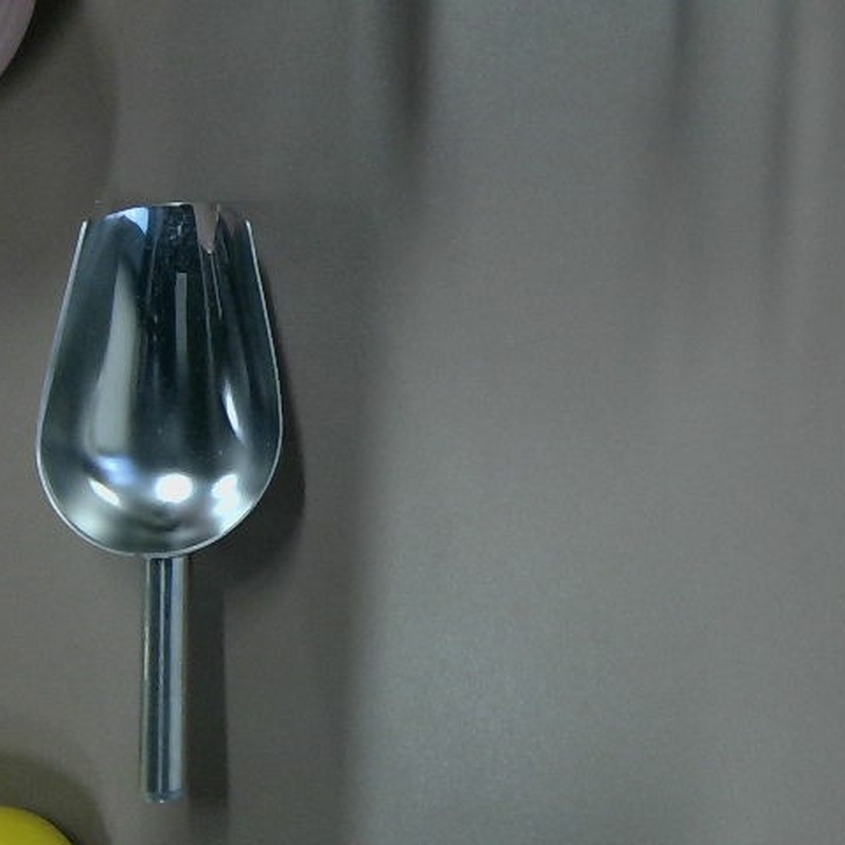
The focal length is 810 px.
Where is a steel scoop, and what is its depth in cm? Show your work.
Pixel: (159, 440)
Edges: (41, 479), (248, 514)
Size in pixels = √((248 − 41)² + (514 − 479)²) = 210 px
True size ≈ 8.2 cm
Distance = focal length × true size / size in pixels = 810 × 8.2 / 210 = 31.6 cm
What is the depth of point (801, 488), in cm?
36.1
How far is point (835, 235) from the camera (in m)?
0.351
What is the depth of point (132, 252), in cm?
33.7
